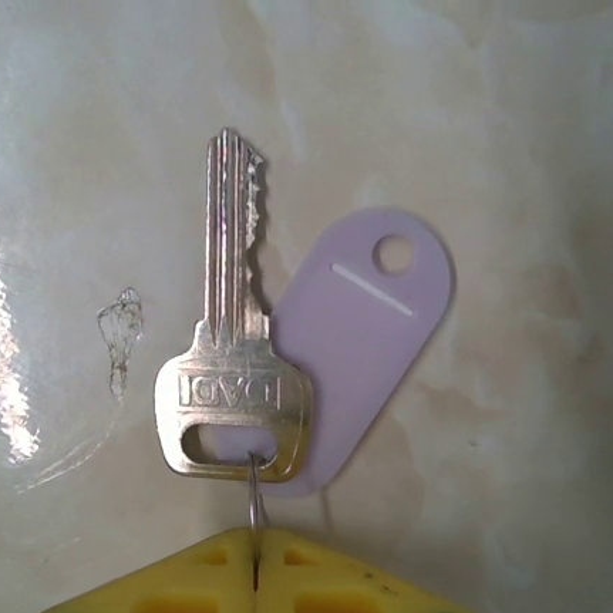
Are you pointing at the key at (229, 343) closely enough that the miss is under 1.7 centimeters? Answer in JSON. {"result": false}
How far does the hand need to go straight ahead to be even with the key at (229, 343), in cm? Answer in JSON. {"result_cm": 1}
